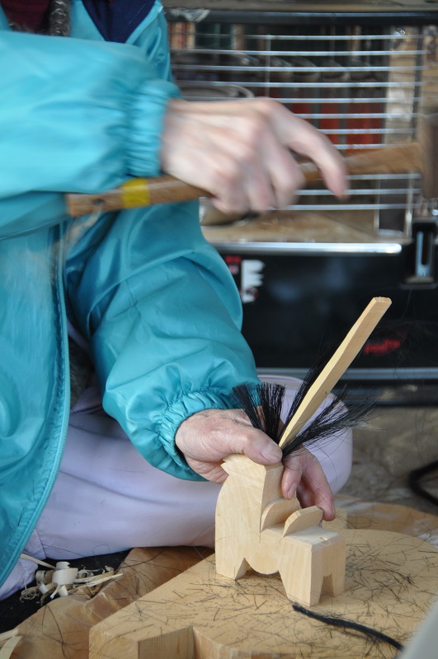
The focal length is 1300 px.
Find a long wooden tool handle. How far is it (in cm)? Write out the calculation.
Location: (187, 191)
Endpoints: (68, 206), (420, 154)
Size in pixels = √((420 - 68)² + (206 - 154)²) = 356 px
True size ≈ 29.0 cm
Depth = focal length · true size / size in pixels = 1300 · 29.0 / 356 = 105.9 cm
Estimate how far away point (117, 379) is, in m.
1.380
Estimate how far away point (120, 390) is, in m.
1.375
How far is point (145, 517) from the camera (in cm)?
146.3
